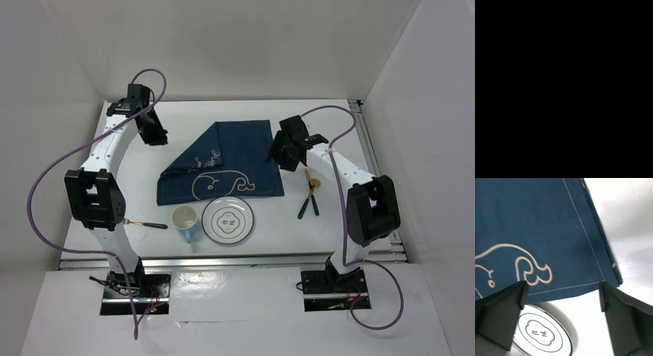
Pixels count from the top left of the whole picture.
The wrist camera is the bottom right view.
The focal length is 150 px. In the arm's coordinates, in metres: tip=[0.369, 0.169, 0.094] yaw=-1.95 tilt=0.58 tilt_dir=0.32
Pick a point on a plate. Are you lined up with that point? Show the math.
Plate: pixel (541, 335)
Going straight down, the gripper lands at: (585, 258)
Gap right in the image ≈ -0.094 m
Gap up in the image ≈ -0.209 m
Image right, in the arm's axes = (cos(yaw), sin(yaw)) = (cos(-1.95), sin(-1.95)) = (-0.370, -0.929)
Image up, in the arm's axes = (-sin(yaw), cos(yaw)) = (0.929, -0.370)
Move = gap right × image right + gap up × image up = -0.094 × (-0.370, -0.929) + (-0.209) × (0.929, -0.370) = (-0.159, 0.165) m
New position = tip + move = (0.369, 0.169) + (-0.159, 0.165) = (0.210, 0.334) m
Length of the move = √((-0.159)² + 0.165²) = 0.229 m
Lined up (within 0.02 m)? 0.229 ≥ 0.02, so no
